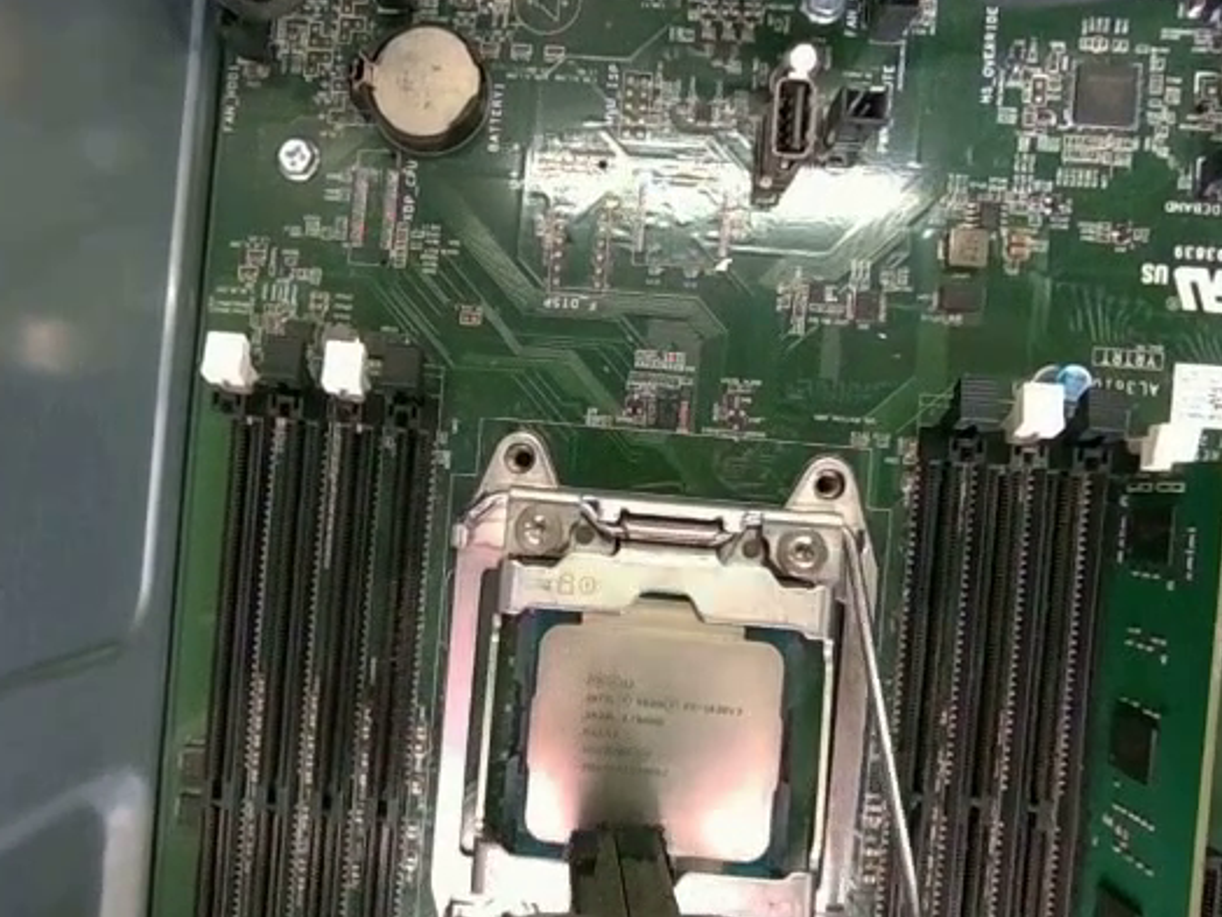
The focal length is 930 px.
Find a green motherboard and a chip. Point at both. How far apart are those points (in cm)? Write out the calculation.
Green motherboard: pixel (581, 276), depth ≈ 17.0 cm
Chip: pixel (1106, 87), depth ≈ 16.5 cm
Offset across the image ≈ 10.0 cm
Depth offset = 17.0 − 16.5 = 0.5 cm
Straight-line distance = √(offset across the image² + depth offset²) = √(10.0² + 0.5²) = 10.0 cm
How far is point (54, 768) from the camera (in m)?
0.143
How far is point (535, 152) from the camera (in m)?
0.170
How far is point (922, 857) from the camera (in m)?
0.164
